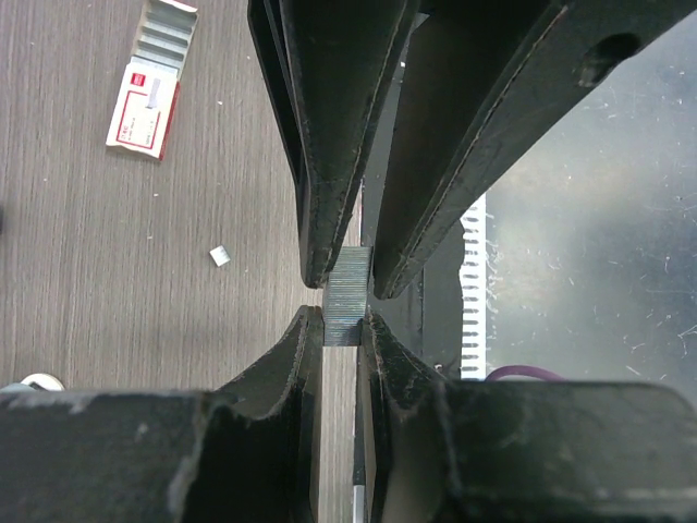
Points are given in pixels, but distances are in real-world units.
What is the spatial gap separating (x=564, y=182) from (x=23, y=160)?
19.40 inches

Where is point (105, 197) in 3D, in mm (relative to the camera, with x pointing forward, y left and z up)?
(330, 190, 51)

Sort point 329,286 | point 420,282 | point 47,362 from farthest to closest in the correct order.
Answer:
point 420,282
point 47,362
point 329,286

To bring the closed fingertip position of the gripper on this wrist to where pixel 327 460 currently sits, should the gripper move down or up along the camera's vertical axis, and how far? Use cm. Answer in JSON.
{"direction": "down", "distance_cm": 14.8}

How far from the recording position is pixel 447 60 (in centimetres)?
8.9

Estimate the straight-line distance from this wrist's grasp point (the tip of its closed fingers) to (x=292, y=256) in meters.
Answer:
0.223

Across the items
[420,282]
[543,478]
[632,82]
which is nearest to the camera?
[543,478]

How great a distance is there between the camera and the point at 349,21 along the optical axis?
0.060 m

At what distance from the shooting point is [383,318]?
385 millimetres

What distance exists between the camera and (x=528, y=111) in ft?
0.246

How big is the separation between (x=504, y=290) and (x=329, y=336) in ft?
1.079

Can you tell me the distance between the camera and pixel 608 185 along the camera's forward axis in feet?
1.535

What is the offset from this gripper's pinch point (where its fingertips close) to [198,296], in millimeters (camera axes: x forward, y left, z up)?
(194, 118, -8)

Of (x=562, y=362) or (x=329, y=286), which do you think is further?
(x=562, y=362)

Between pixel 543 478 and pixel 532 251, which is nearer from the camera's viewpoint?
pixel 543 478

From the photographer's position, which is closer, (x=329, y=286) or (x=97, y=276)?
(x=329, y=286)

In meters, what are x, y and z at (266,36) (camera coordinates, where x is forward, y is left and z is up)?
(0.108, 0.021, 0.058)

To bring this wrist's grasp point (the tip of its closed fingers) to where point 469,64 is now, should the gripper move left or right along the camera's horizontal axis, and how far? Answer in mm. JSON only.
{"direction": "right", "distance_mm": 26}

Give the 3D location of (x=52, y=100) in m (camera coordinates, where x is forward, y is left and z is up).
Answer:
(0.326, 0.229, 0.126)

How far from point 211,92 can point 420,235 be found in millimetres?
322

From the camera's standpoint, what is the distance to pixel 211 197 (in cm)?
35.2

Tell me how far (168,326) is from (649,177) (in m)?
0.531

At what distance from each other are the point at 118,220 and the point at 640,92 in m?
0.569

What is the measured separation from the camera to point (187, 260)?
34.3 cm

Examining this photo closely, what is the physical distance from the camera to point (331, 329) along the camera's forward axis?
0.132m

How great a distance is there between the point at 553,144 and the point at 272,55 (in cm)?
42.4

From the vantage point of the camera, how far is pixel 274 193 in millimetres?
367
